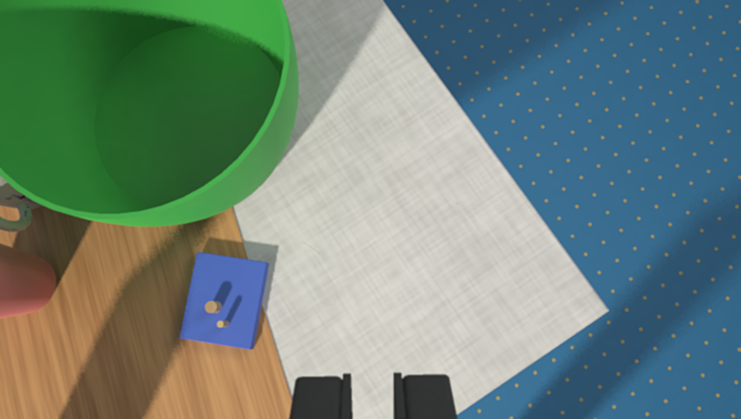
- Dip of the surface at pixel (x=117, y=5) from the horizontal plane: 77°
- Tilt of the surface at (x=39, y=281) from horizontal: 83°
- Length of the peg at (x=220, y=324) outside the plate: 0.018 m
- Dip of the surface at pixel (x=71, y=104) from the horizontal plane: 74°
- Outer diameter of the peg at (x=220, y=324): 0.006 m
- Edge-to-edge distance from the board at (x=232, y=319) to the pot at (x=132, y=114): 0.030 m
